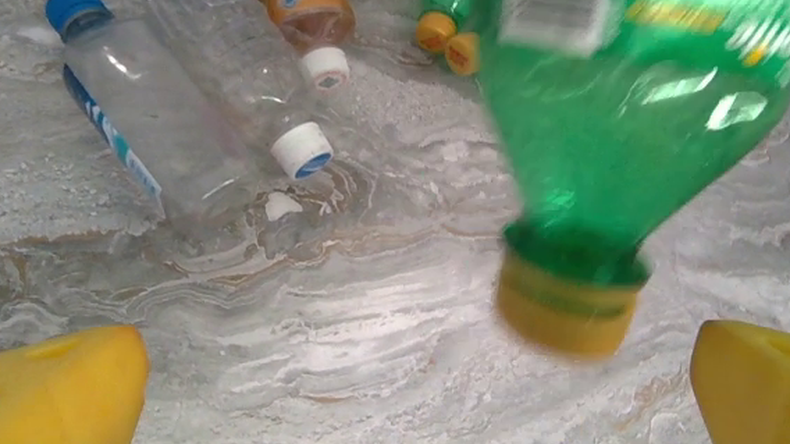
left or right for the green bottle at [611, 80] right
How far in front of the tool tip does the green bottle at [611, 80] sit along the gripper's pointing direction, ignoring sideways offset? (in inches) 0.6
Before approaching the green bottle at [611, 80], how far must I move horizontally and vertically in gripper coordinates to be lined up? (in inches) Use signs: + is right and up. 1.2, 1.7
